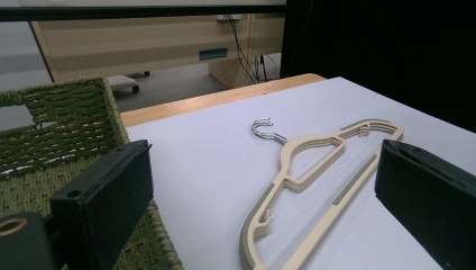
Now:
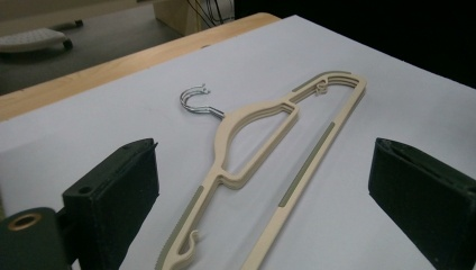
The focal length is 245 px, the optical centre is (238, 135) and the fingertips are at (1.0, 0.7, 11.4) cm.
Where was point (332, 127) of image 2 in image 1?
[375, 158]
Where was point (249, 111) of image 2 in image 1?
[306, 140]
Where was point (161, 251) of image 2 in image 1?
[246, 219]
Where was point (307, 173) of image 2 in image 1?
[354, 187]
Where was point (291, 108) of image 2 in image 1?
[339, 142]
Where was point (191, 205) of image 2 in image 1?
[266, 194]
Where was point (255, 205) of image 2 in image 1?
[313, 203]
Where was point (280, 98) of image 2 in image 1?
[330, 133]
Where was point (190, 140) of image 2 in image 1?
[260, 154]
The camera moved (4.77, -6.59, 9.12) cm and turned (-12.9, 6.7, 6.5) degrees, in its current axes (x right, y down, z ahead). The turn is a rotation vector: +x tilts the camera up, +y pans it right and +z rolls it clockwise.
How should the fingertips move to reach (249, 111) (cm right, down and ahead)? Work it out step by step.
Same point in image 1: (306, 140)
Lens distortion: small
Without the rotation = (306, 140) rotated by (12.9, -6.7, -6.5) degrees = (274, 79)
Parallax in y = 79 - 111 = -32 px
Pixels from centre = 79 - 135 = -56 px
Depth = (focal length * move down - pixels from centre * move ahead) / parallax = (245 * (-6.59) - (-56) * 9.12) / (-32) = (-1614.55 - (-510.72)) / (-32) = -1103.83 / (-32) = 34.5 cm
Right of the camera = (x - centre x) * depth / focal length = (249 - 238) * 34.5 / 245 = 1.5 cm
Down from the camera = (y - centre y) * depth / focal length = (111 - 135) * 34.5 / 245 = -3.4 cm
Offset = (right, down, depth) - fingertips = (1.5, -3.4, 34.5) - (1.0, 0.7, 11.4) = (0.5, -4.1, 23.1) cm
Between the fingers? no
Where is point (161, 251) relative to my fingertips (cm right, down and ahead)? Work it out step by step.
Same point in image 1: (246, 219)
Lens distortion: small
Without the rotation = (246, 219) rotated by (12.9, -6.7, -6.5) degrees = (224, 161)
Parallax in y = 161 - 251 = -90 px
Pixels from centre = 161 - 135 = 26 px
Depth = (focal length * move down - pixels from centre * move ahead) / parallax = (245 * (-6.59) - 26 * 9.12) / (-90) = (-1614.55 - 237.12) / (-90) = -1851.67 / (-90) = 20.6 cm
Right of the camera: about -6.6 cm
Down from the camera: about 9.9 cm
Offset = (right, down, depth) - fingertips = (-6.6, 9.9, 20.6) - (1.0, 0.7, 11.4) = (-7.6, 9.2, 9.2) cm
Between the fingers? no
